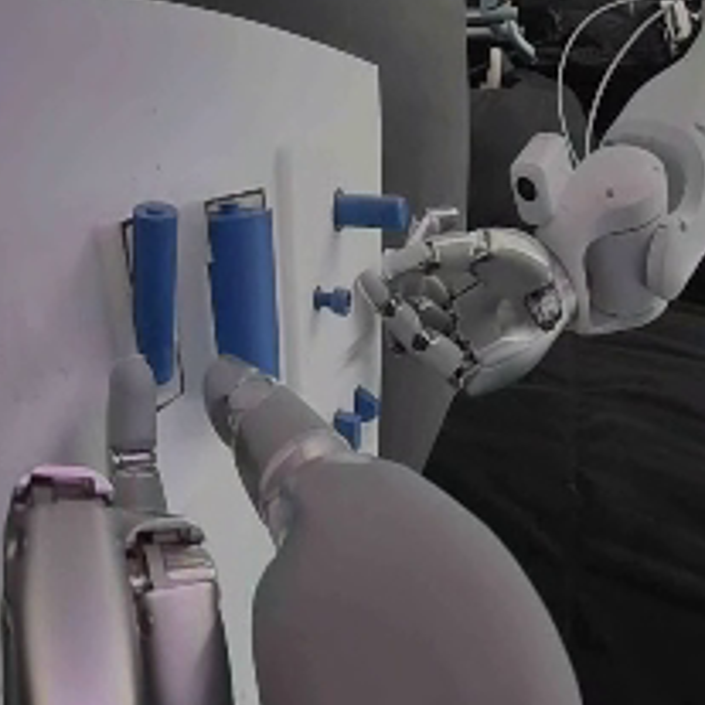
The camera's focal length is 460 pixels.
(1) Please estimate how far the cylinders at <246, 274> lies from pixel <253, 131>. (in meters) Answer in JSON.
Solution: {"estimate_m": 0.073}
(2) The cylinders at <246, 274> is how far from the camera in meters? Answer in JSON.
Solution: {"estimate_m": 0.166}
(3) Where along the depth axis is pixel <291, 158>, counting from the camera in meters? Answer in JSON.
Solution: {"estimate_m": 0.238}
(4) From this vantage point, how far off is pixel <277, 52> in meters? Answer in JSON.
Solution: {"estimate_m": 0.221}
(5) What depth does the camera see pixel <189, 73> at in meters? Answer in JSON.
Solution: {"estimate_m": 0.166}
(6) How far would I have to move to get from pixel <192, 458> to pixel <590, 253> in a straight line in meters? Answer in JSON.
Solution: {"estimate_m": 0.303}
